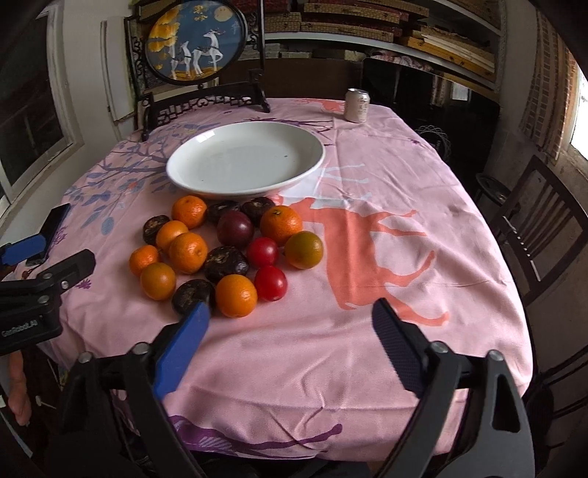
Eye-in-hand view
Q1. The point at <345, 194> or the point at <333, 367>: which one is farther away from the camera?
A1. the point at <345, 194>

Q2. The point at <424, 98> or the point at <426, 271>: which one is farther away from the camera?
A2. the point at <424, 98>

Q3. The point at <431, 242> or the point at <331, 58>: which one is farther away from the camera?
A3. the point at <331, 58>

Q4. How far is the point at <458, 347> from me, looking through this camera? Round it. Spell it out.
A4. fifteen centimetres

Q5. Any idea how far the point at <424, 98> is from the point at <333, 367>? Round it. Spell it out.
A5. two hundred eighty-three centimetres

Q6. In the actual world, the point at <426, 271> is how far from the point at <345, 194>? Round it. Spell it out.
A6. fifteen centimetres

